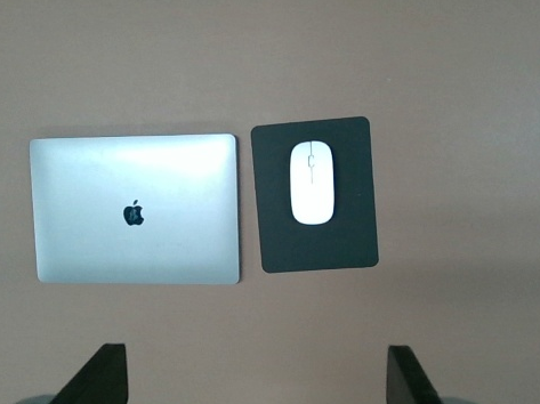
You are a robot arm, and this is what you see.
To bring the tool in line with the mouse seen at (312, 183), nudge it right.
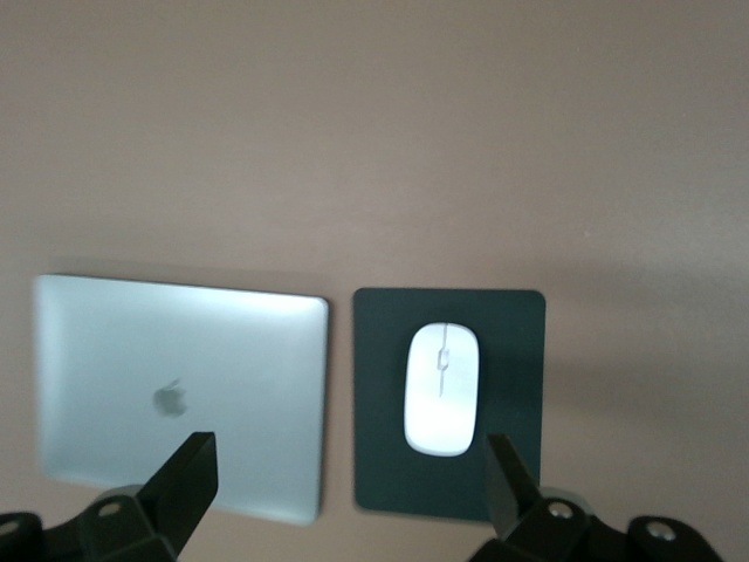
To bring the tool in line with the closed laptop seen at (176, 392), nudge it left.
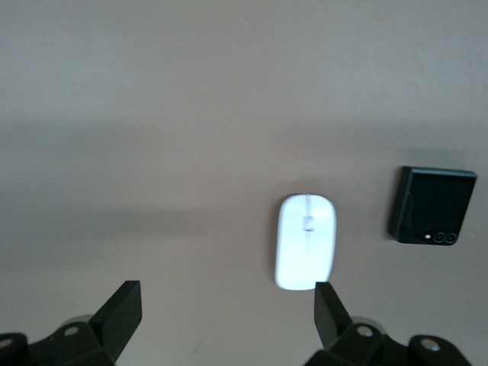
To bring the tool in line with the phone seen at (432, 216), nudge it right.
